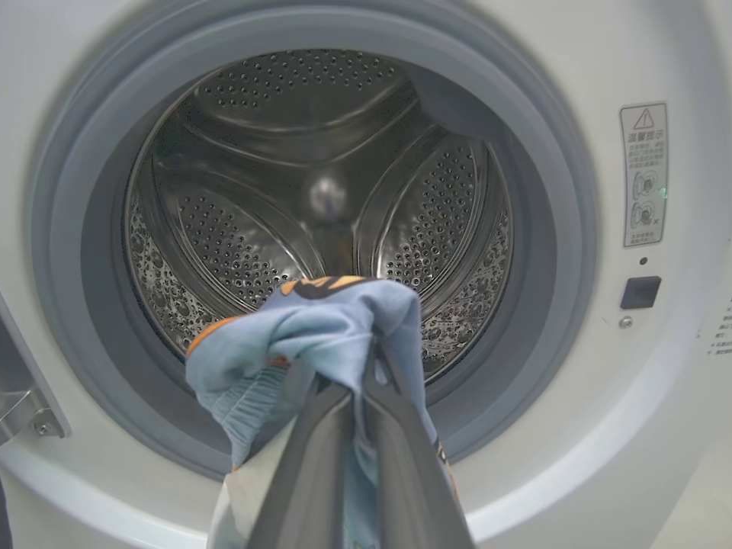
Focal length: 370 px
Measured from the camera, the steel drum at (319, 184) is 552 millimetres away.
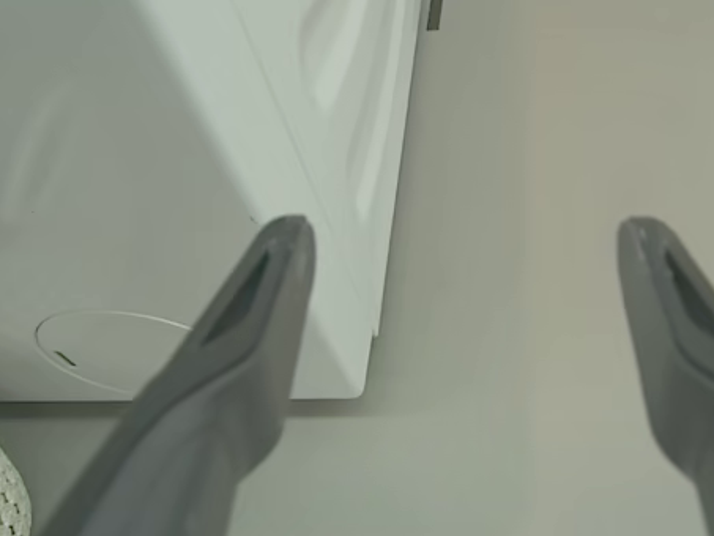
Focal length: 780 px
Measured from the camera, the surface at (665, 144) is 573 millimetres away.
